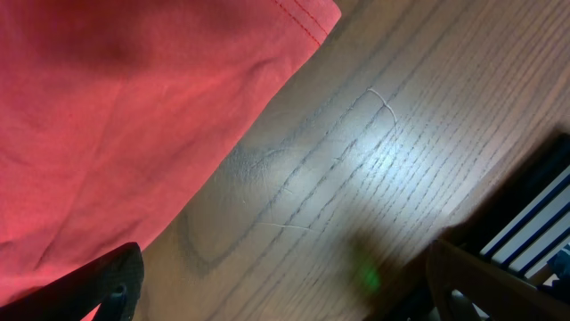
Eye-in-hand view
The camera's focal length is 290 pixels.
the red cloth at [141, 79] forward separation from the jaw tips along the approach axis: 9.5 cm
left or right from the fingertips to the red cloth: left
